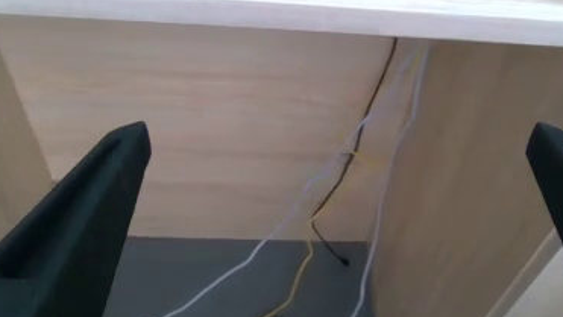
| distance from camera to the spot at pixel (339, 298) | 1.166 m |
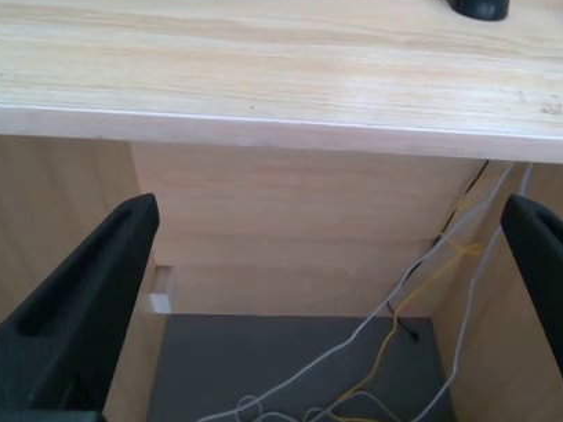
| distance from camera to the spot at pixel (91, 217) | 0.634 m |
